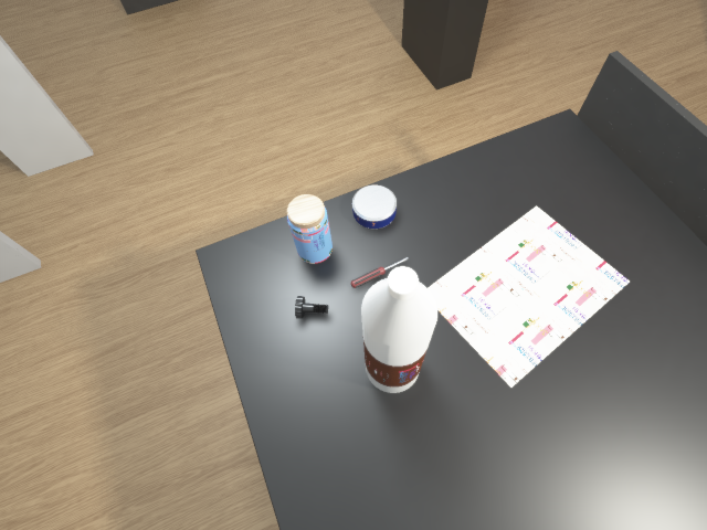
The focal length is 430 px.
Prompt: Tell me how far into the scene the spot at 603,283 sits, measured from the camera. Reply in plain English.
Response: Estimated at 75.8 centimetres.

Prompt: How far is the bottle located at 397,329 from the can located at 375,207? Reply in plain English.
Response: Straight line: 39.2 centimetres.

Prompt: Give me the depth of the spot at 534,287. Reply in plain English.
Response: Around 76.0 centimetres.

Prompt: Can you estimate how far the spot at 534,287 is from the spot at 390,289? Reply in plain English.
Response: About 43.0 centimetres apart.

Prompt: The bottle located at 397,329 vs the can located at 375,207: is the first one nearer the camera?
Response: Yep

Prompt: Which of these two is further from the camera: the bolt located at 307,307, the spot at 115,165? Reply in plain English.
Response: The spot at 115,165 is further away.

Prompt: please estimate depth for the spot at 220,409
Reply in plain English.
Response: 136.6 centimetres, roughly.

